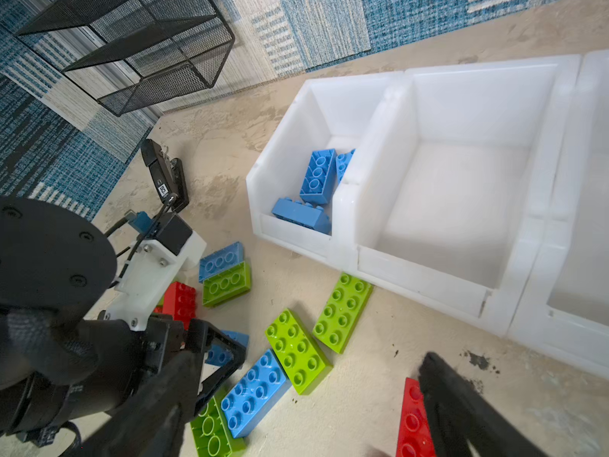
[request] For this photo, is the surface at (382, 367) or the surface at (210, 42) closer to the camera?
[reply] surface at (382, 367)
[request] Depth estimate for the surface at (575, 79), please. Report lengths in inches.
[reply] 6.5
[request] I'd like to know which is nearer the camera: the surface at (244, 372) or the surface at (84, 392).
[reply] surface at (84, 392)
[request] What is the Euclidean distance between the surface at (210, 42) and the surface at (554, 441) (inches)?
[reply] 26.6
[request] Of the two, the surface at (344, 310) and the surface at (554, 441), which one is farther back?
[reply] surface at (344, 310)
[request] What's the distance between the surface at (84, 392) and the surface at (344, 310) (inches)?
[reply] 7.3
